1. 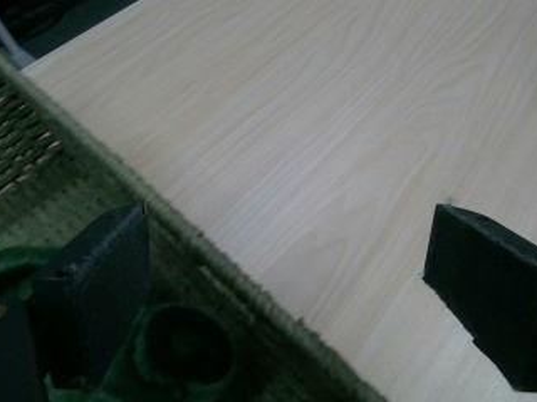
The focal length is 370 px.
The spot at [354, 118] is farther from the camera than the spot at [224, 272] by 19.1 centimetres.
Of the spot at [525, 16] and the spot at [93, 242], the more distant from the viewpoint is the spot at [525, 16].
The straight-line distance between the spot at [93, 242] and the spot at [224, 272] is 6.4 centimetres.
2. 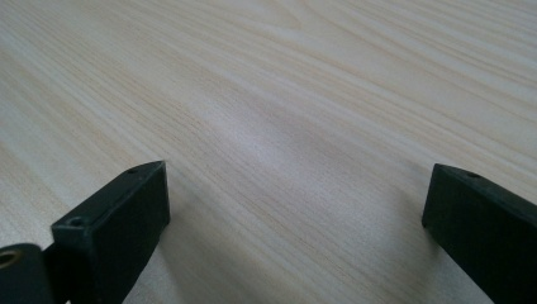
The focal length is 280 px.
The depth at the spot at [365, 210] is 10.1 centimetres.
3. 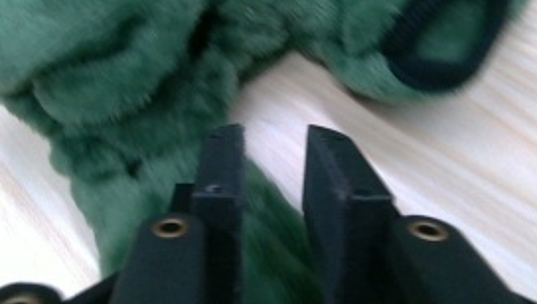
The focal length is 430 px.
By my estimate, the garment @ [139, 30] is 12.4 centimetres from the camera.
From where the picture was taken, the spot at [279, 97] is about 17.6 centimetres away.
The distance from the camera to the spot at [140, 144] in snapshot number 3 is 13.8 centimetres.
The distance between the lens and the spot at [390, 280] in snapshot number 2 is 9.0 centimetres.
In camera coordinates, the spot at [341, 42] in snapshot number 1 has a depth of 37.7 centimetres.
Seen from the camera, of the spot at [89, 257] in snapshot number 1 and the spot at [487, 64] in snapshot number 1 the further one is the spot at [487, 64] in snapshot number 1.
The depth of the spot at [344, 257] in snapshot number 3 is 7.9 centimetres.
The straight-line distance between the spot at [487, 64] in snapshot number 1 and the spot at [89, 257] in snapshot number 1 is 40.4 centimetres.
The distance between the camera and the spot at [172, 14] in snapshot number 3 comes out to 12.4 centimetres.
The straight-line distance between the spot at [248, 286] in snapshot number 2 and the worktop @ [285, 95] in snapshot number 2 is 7.9 centimetres.
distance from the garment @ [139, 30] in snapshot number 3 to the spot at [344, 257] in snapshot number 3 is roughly 8.8 centimetres
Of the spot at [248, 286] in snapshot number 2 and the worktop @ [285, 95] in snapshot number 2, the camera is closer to the spot at [248, 286] in snapshot number 2.
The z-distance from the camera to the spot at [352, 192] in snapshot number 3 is 7.7 centimetres.
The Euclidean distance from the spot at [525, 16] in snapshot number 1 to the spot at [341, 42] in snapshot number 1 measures 20.3 centimetres.
